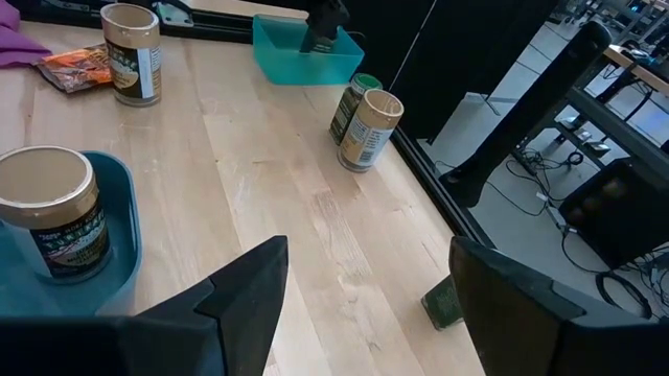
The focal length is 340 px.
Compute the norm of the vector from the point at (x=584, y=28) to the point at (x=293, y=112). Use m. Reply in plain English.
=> The distance separating the point at (x=584, y=28) and the point at (x=293, y=112) is roughly 1.364 m.
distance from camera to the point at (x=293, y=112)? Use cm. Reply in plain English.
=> From the lens, the point at (x=293, y=112) is about 56.2 cm away.
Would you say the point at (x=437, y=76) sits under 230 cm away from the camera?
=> Yes
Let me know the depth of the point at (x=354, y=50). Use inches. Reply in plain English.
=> The distance from the camera to the point at (x=354, y=50) is 25.5 in.
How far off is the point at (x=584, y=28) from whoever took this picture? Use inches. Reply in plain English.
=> The point at (x=584, y=28) is at a depth of 51.2 in.
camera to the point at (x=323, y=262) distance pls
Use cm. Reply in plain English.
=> Relative to the camera, the point at (x=323, y=262) sits at a depth of 39.3 cm.
